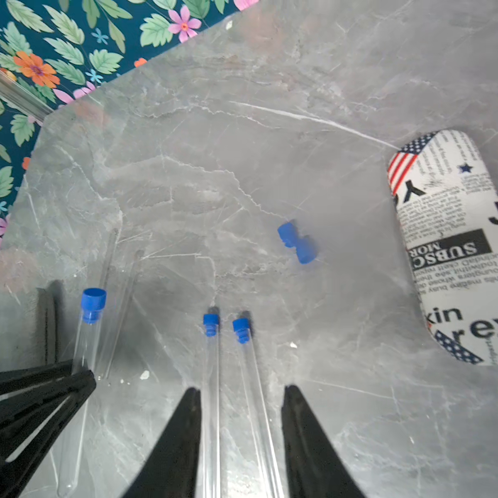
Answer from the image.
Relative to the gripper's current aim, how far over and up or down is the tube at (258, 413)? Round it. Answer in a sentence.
Lining up the fingers on the tube at (258, 413) means moving them 2 cm right and 15 cm down.

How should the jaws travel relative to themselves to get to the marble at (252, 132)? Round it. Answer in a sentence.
Along the gripper's own axes, the marble at (252, 132) is offset from the fingertips by 2 cm right, 5 cm up and 31 cm forward.

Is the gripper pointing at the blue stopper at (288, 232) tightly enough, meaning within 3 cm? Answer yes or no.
No

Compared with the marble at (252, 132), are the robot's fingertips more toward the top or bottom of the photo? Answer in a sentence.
The robot's fingertips are nearer the bottom of the photo than the marble at (252, 132).

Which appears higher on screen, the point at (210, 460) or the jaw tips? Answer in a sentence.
The jaw tips are higher in the image.

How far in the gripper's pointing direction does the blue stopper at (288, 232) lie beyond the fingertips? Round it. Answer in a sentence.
Moving straight along its axis, the tool tip reaches the level of the blue stopper at (288, 232) after 19 cm.

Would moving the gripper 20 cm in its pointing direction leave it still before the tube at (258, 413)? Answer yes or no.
No

